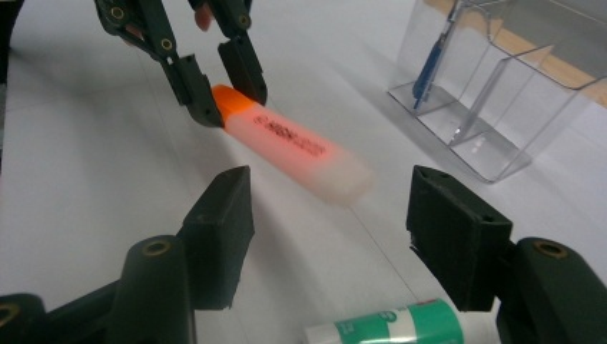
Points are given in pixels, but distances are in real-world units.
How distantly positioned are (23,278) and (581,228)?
0.348m

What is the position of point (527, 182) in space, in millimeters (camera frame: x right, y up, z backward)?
(172, -9, -237)

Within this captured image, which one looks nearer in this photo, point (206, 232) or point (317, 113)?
point (206, 232)

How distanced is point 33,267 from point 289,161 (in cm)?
15.8

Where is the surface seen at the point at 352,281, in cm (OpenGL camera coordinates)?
(2.9, -6.3, -17.9)

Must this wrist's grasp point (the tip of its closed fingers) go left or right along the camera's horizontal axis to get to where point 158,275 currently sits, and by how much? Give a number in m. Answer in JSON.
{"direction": "left", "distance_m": 0.036}

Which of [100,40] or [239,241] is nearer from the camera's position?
[239,241]

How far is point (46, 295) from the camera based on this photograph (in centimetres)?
16.2

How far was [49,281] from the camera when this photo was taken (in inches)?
6.57

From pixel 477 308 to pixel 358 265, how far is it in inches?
4.55

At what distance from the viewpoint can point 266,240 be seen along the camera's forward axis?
0.192 m

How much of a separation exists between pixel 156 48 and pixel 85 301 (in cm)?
12.1

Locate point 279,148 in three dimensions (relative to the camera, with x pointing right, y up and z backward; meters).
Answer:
(-0.010, 0.010, -0.140)

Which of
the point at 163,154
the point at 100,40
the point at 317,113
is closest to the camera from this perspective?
the point at 163,154

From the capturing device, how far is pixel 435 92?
9.71 inches

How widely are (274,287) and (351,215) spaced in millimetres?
69

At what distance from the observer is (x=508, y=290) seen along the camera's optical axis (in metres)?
0.066

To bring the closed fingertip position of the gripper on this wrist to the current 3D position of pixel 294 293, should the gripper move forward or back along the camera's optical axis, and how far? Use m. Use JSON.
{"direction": "forward", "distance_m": 0.060}

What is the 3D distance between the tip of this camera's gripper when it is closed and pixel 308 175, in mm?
19

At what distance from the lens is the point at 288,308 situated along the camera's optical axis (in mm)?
167

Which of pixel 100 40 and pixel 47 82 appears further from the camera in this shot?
pixel 100 40

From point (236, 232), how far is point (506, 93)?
198mm

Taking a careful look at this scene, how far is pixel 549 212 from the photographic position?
22.0cm

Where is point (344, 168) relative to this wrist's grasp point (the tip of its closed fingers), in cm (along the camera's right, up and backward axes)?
(0.8, 0.8, -1.4)

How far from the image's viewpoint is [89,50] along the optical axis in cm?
30.4

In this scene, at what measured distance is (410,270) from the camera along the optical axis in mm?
186

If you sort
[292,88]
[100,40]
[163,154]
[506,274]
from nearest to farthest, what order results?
[506,274]
[163,154]
[292,88]
[100,40]
